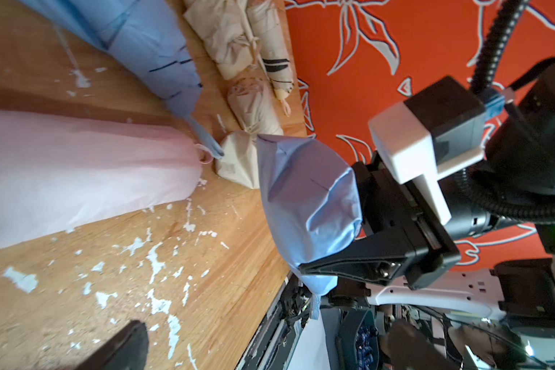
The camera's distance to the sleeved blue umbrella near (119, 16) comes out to 18 cm.
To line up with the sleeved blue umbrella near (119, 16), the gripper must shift left.
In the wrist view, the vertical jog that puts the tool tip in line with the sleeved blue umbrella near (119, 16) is 12 cm up.
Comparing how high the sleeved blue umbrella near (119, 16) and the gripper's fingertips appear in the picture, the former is higher.
